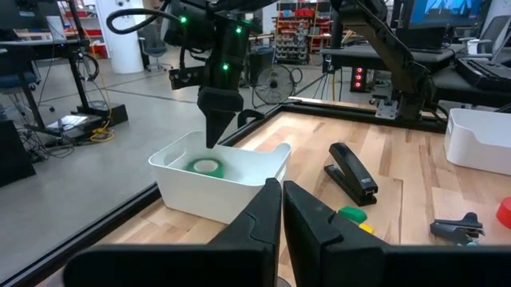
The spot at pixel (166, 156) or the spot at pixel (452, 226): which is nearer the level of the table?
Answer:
The spot at pixel (452, 226).
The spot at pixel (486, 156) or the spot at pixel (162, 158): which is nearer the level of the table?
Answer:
The spot at pixel (486, 156).
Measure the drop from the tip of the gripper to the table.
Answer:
~0.202m.
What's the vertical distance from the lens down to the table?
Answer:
~0.268m.
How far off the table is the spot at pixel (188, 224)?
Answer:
~0.000m.
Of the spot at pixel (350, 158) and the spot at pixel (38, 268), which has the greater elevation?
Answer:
The spot at pixel (350, 158).
